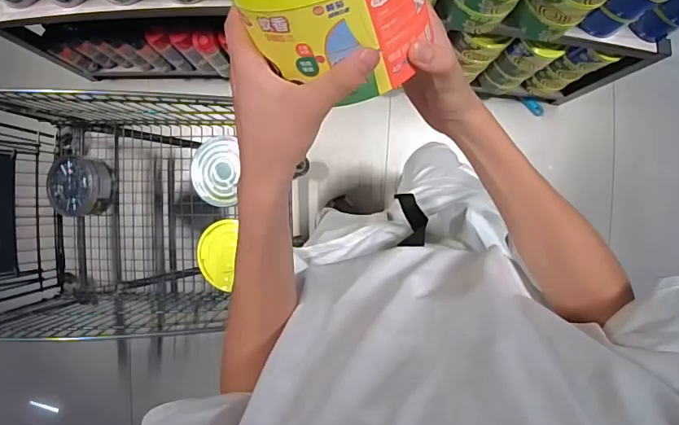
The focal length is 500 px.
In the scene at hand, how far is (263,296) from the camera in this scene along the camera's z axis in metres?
0.393

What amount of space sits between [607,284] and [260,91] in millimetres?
341

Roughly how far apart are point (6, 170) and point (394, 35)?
96.3cm

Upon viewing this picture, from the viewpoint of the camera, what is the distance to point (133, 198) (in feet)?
5.402

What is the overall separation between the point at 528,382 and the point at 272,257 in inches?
8.15

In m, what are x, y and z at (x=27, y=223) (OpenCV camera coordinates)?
(-0.709, 0.038, 0.984)

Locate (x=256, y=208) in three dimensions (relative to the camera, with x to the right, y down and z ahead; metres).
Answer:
(-0.060, -0.003, 0.362)

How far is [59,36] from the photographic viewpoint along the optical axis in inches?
45.32

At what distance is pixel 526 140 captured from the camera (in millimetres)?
1612

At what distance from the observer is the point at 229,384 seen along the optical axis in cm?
42.8

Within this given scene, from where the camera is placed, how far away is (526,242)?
44.8cm

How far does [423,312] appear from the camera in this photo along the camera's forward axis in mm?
407

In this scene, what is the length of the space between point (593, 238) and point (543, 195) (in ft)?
0.206

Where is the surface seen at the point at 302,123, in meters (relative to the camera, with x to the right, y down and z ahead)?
(-0.025, -0.060, 0.337)

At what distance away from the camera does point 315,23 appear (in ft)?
0.986

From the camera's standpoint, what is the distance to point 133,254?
5.475 ft
